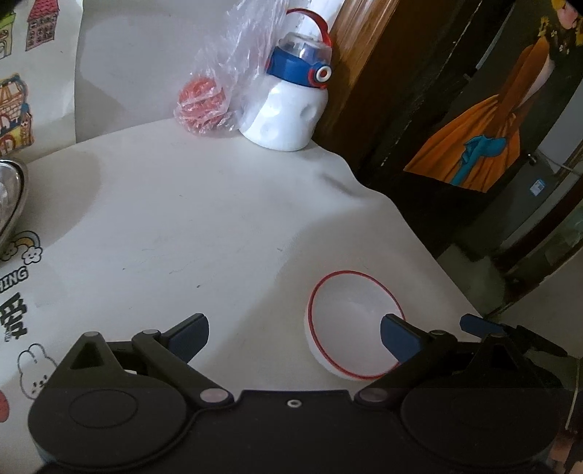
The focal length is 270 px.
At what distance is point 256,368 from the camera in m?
0.181

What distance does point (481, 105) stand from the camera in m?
0.516

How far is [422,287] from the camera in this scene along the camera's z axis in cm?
29.3

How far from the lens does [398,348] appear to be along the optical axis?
0.118m

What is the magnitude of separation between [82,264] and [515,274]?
2.416 m

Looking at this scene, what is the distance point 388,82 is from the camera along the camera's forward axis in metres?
0.393

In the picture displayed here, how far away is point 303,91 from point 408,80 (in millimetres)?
292

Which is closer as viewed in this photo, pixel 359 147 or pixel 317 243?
pixel 317 243

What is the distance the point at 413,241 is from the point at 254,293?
0.229m

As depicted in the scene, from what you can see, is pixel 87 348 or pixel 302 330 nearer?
pixel 87 348

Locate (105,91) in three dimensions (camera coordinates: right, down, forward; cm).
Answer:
(-22.9, -19.5, 22.8)

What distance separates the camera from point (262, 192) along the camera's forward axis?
29.4 cm

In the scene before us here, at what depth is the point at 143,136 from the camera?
28.6 centimetres

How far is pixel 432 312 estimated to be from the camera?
0.898 feet

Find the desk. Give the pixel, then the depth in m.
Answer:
(204, 226), 0.241 m

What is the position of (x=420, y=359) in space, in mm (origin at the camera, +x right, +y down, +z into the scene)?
(39, 33, 73)

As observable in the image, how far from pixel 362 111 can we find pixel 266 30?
0.255 metres

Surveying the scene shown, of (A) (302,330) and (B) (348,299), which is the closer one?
(A) (302,330)
